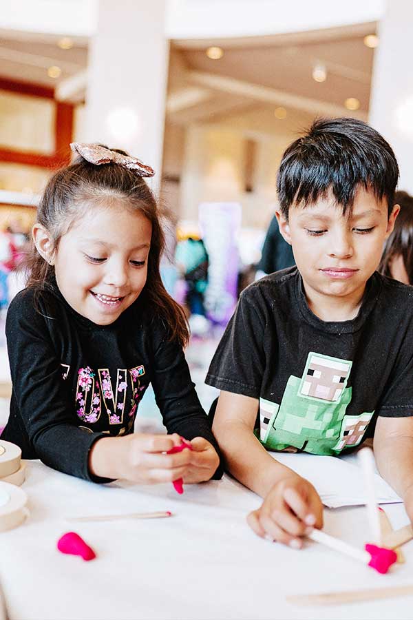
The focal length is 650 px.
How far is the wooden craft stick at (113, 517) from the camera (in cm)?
67.6
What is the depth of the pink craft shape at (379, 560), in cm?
60.8
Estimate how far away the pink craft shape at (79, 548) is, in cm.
58.3
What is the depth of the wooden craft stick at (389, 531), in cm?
72.2
